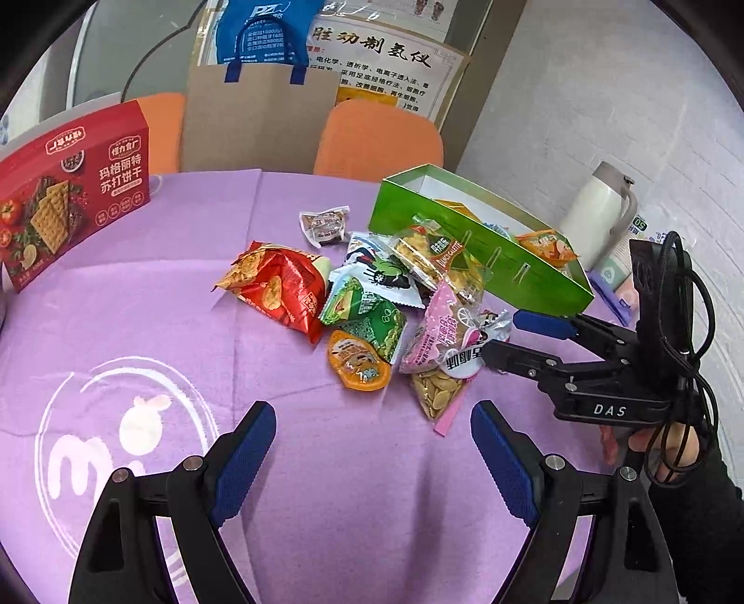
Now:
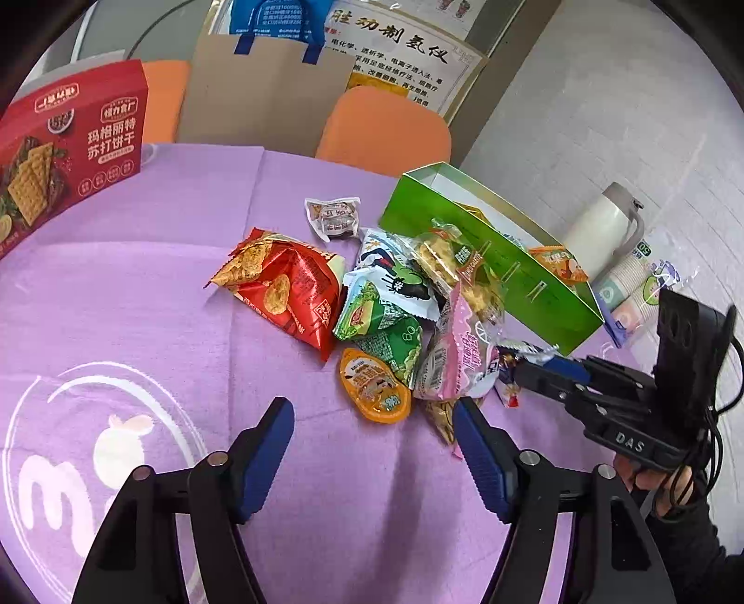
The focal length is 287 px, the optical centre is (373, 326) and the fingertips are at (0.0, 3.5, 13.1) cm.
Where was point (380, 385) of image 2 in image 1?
[360, 359]
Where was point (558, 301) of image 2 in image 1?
[545, 280]
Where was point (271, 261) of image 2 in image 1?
[264, 265]
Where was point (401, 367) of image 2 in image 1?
[382, 345]
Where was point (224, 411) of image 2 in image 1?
[229, 389]
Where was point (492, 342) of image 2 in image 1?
[473, 325]
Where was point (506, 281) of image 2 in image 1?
[491, 267]
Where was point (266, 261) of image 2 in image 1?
[260, 266]
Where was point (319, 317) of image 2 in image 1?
[306, 307]
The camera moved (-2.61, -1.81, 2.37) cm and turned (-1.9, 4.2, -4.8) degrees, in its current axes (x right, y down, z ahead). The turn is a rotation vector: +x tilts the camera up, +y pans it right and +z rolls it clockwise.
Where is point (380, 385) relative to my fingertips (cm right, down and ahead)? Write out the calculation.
Same point in image 1: (360, 359)
Lens distortion: small
Without the rotation = (360, 359) rotated by (1.9, -4.2, 4.8) degrees = (337, 347)
Parallax in x = 337 - 380 = -43 px
Pixels from centre = 337 - 373 = -36 px
Depth = (focal length × move right - pixels from centre × move ahead) / parallax = (287 × (-2.61) - (-36) × 2.37) / (-43) = (-749.07 - (-85.32)) / (-43) = -663.75 / (-43) = 15.4 cm
Right of the camera = (x - centre x) × depth / focal length = (380 - 373) × 15.4 / 287 = 0.4 cm
Down from the camera = (y - centre y) × depth / focal length = (385 - 326) × 15.4 / 287 = 3.2 cm
Offset = (right, down, depth) - fingertips = (0.4, 3.2, 15.4) - (0.0, 3.5, 13.1) = (0.4, -0.3, 2.3) cm
Would closing now pinch that exact spot? no
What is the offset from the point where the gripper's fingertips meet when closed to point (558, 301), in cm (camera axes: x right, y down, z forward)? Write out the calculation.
Same point in image 1: (545, 280)
Lens distortion: too large to triangulate
Depth by eye ≈ 26.2 cm
Right of the camera ≈ 19.9 cm
Down from the camera ≈ -2.7 cm
Offset = (right, down, depth) - fingertips = (19.9, -2.7, 26.2) - (0.0, 3.5, 13.1) = (19.9, -6.2, 13.1) cm
Would closing now pinch that exact spot? no
